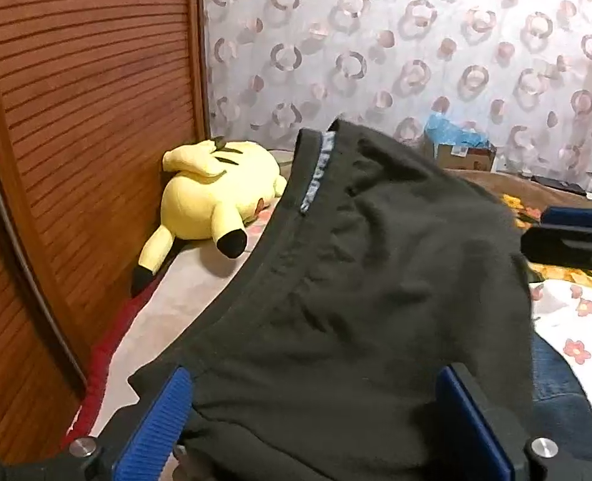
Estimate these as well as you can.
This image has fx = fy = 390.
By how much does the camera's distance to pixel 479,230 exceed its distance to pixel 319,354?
4.5 centimeters.
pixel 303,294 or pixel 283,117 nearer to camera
Pixel 303,294.
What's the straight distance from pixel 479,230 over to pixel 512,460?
13.9 centimeters.
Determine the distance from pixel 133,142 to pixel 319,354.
73.1 centimeters.
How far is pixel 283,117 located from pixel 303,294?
190.0 centimeters.
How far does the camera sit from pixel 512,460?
6.0 centimeters.
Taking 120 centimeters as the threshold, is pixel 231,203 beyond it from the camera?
Nope.
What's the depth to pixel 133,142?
73.2 centimeters.
